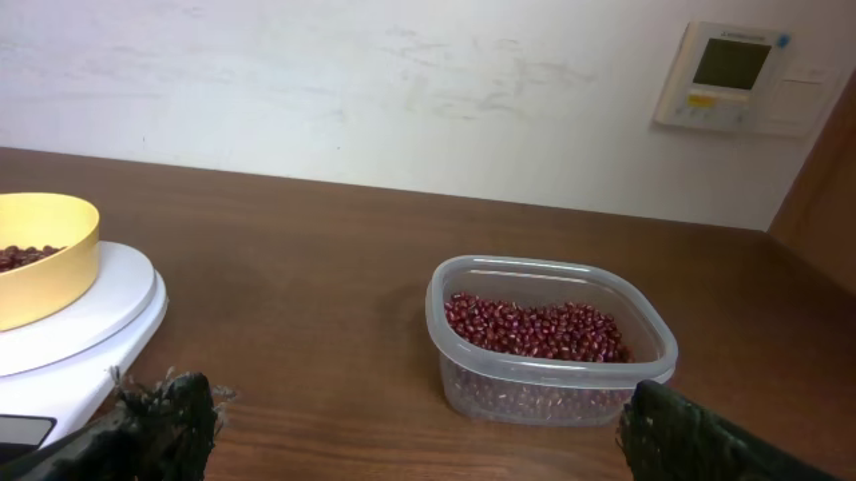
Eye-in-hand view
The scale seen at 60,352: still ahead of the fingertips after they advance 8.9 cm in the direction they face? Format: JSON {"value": true}
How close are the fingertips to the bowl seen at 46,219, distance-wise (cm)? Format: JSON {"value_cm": 36.4}
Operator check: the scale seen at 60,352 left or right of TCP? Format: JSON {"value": "left"}
